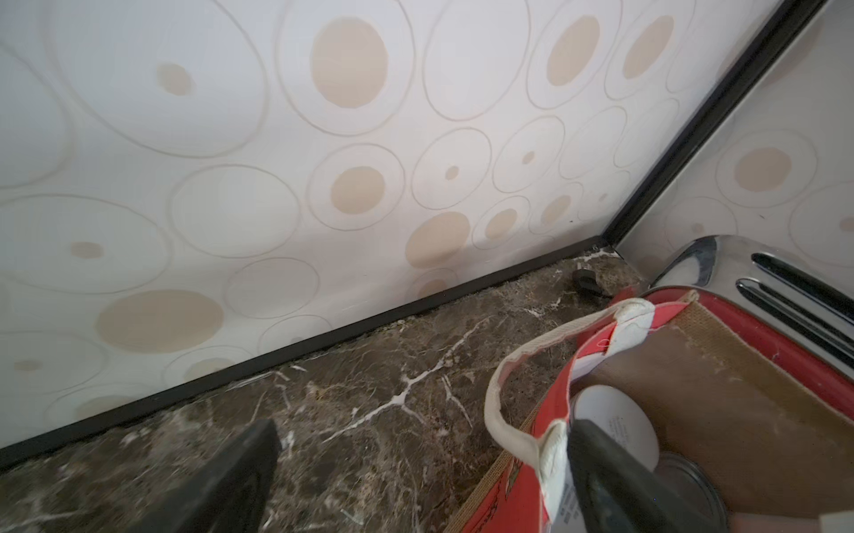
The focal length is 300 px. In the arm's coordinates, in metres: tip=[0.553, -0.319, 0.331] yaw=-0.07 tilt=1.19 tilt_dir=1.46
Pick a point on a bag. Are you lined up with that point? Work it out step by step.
Bag: pixel (731, 413)
Spot straight below the gripper: (395, 511)
Gap right in the picture ≈ 0.292 m
Gap up in the picture ≈ 0.057 m
Picture right, in the arm's axes = (cos(yaw), sin(yaw)) = (cos(-0.07), sin(-0.07)) = (0.998, -0.070)
Picture up, in the arm's axes = (-sin(yaw), cos(yaw)) = (0.070, 0.998)
Move = gap right * picture right + gap up * picture up = 0.292 * (0.998, -0.070) + 0.057 * (0.070, 0.998) = (0.295, 0.036) m
New position = tip + move = (0.553, -0.319) + (0.295, 0.036) = (0.848, -0.283) m
Length of the move = sqrt(0.295^2 + 0.036^2) = 0.297 m
Lined up (within 0.02 m)? 0.297 >= 0.02, so no
